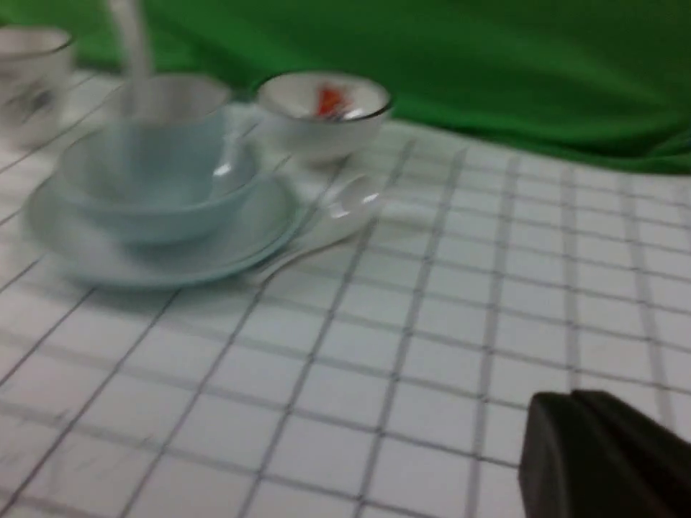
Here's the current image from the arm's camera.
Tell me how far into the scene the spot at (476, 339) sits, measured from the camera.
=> Its depth is about 0.386 metres.
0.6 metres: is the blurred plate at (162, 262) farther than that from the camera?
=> No.
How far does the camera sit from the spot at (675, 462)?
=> 0.090 metres.
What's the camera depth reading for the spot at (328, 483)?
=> Roughly 0.295 metres from the viewpoint.
